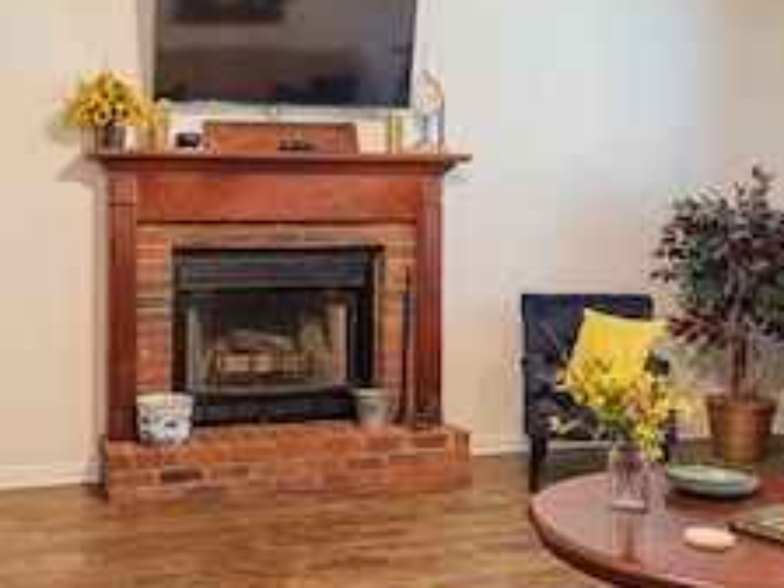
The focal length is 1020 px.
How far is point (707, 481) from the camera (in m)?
2.800
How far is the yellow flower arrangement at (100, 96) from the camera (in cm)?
446.5
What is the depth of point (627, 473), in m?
2.636
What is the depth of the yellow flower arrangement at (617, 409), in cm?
258.6
